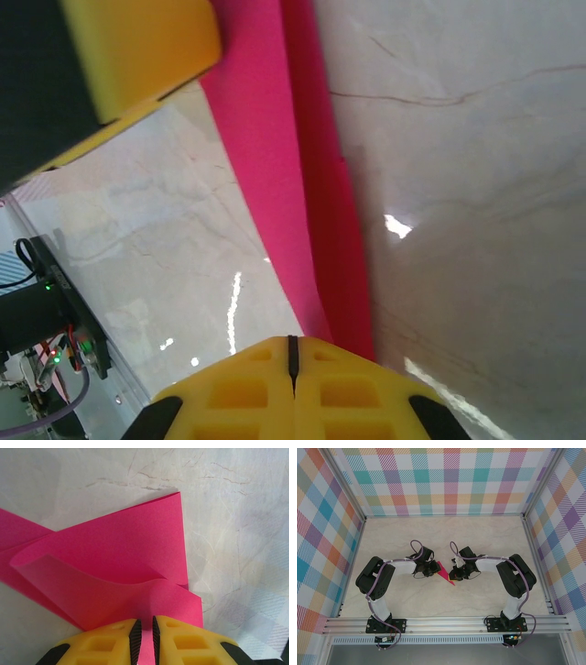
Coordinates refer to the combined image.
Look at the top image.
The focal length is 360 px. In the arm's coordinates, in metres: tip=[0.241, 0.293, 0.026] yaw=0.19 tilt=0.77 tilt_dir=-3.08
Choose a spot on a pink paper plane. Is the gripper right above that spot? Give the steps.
Pink paper plane: pixel (274, 165)
Where the gripper would land: (318, 338)
Gap right in the image ≈ -0.017 m
Gap up in the image ≈ 0.046 m
Image right, in the arm's axes = (cos(yaw), sin(yaw)) = (cos(0.19), sin(0.19)) = (0.982, 0.189)
Image up, in the arm's axes = (-sin(yaw), cos(yaw)) = (-0.189, 0.982)
Move = gap right × image right + gap up × image up = -0.017 × (0.982, 0.189) + 0.046 × (-0.189, 0.982) = (-0.025, 0.042) m
Goal = tip + move = (0.241, 0.293) + (-0.025, 0.042) = (0.216, 0.335) m
Length of the move = √((-0.025)² + 0.042²) = 0.049 m
Lined up (within 0.02 m)? 0.049 ≥ 0.02, so no
